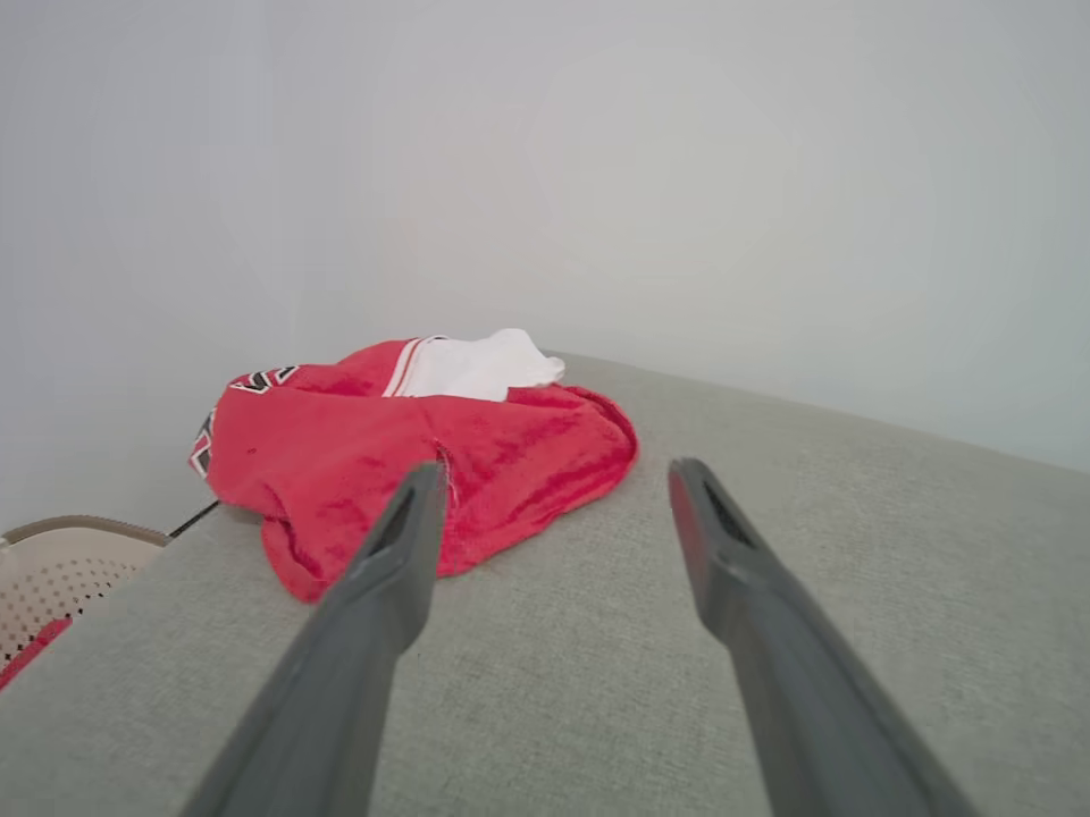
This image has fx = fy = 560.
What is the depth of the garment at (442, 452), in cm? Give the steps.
True size: about 24.2 cm
Opposite edges: (227, 503), (622, 411)
Apparent size = sqrt((622 - 227)^2 + (503 - 411)^2) = 406 px
Depth = focal length * true size / apparent size = 560 * 24.2 / 406 = 33.4 cm
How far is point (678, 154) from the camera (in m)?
0.571
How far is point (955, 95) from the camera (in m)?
0.486
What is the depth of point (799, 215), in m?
0.564
